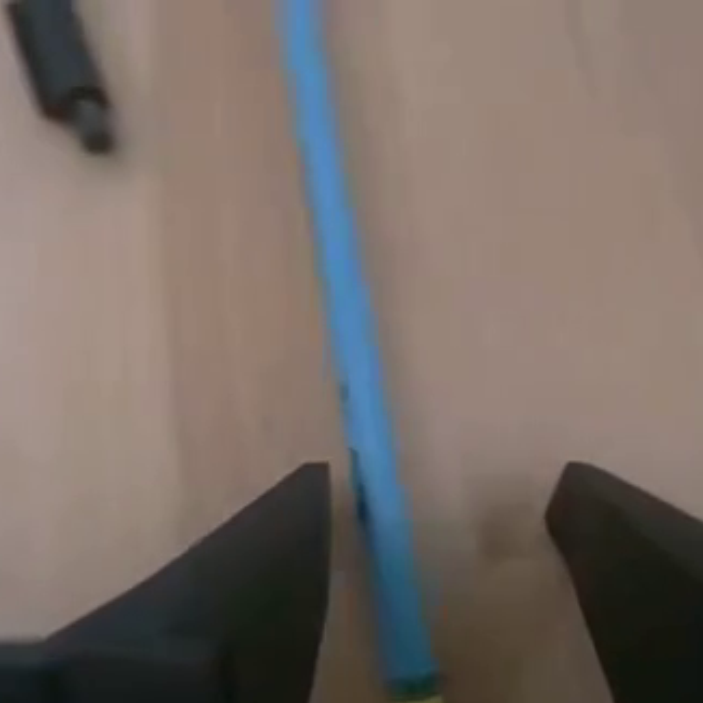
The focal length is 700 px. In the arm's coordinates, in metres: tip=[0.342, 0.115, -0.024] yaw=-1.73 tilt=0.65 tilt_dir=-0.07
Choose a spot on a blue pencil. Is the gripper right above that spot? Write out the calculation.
Blue pencil: at (347, 366)
Spot straight below the gripper: (463, 509)
Error right in the picture: about -0.017 m
Error up in the picture: about 0.020 m
Picture right, in the arm's axes = (cos(yaw), sin(yaw)) = (cos(-1.73), sin(-1.73)) = (-0.159, -0.987)
Picture up, in the arm's axes = (-sin(yaw), cos(yaw)) = (0.987, -0.159)
Move = error right * picture right + error up * picture up = -0.017 * (-0.159, -0.987) + 0.020 * (0.987, -0.159) = (0.022, 0.014) m
New position = tip + move = (0.342, 0.115) + (0.022, 0.014) = (0.364, 0.129) m
Distance to move = sqrt(0.022^2 + 0.014^2) = 0.026 m
Lined up (within 0.02 m)? 0.026 >= 0.02, so no
